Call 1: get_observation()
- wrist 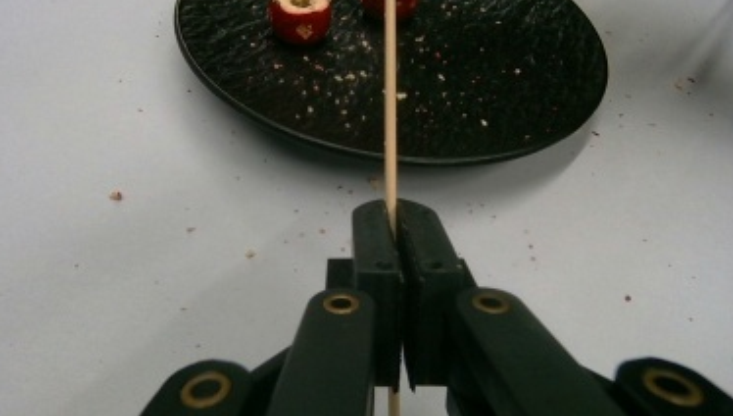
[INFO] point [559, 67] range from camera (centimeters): 21.0
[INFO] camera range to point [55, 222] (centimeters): 14.4
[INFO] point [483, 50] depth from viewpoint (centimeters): 22.4
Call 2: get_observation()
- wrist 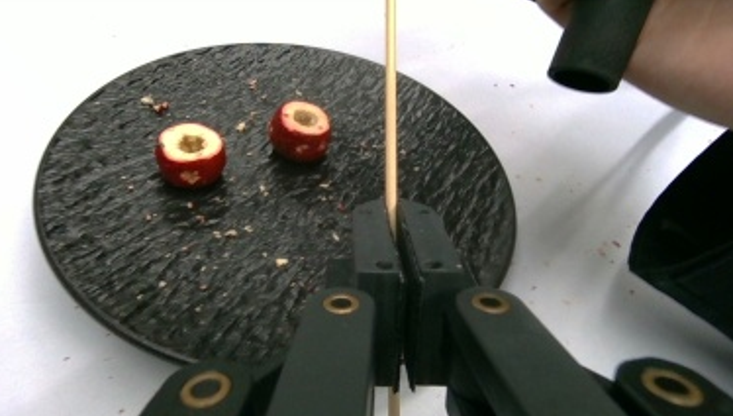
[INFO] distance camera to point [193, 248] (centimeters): 16.4
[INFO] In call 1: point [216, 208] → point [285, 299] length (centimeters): 4.5
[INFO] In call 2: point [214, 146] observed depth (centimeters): 18.5
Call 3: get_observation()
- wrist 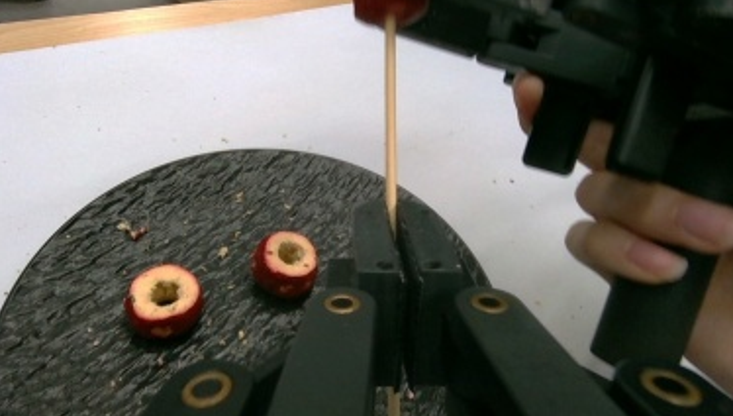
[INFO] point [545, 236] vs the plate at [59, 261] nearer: plate at [59, 261]
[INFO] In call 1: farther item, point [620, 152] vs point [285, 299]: point [620, 152]
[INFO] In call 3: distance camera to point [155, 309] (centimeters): 16.2
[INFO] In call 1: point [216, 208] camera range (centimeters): 15.6
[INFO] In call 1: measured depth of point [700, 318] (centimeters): 15.4
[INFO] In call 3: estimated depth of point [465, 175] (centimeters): 31.5
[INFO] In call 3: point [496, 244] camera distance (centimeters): 27.1
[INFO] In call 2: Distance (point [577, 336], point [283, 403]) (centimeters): 17.3
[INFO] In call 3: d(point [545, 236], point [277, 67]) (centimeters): 25.4
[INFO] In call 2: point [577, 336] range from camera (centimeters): 18.7
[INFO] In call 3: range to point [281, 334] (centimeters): 18.7
